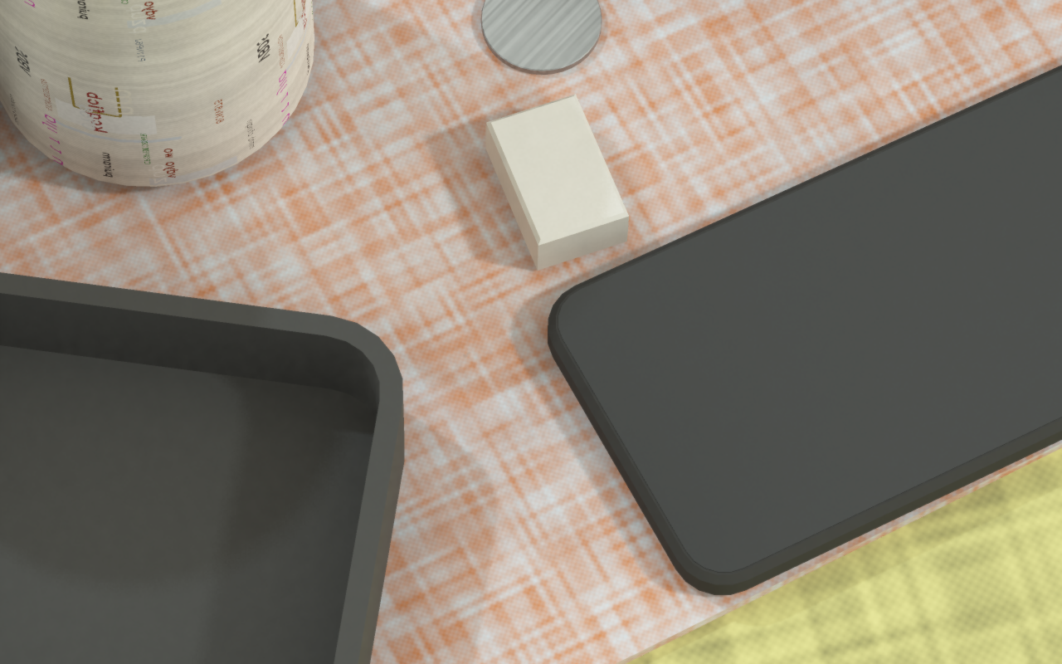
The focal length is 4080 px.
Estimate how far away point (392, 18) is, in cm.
85.4
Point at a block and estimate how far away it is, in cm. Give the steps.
Position in the image: (557, 182)
Opposite edges: (526, 109), (587, 253)
Size in the image = sqrt((587 - 526)**2 + (253 - 109)**2) = 156 px
Physical size ~ 3.2 cm
Depth = focal length * physical size / size in the image = 4080 * 3.2 / 156 = 83.7 cm
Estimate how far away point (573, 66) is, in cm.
84.9
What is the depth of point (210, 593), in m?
0.791
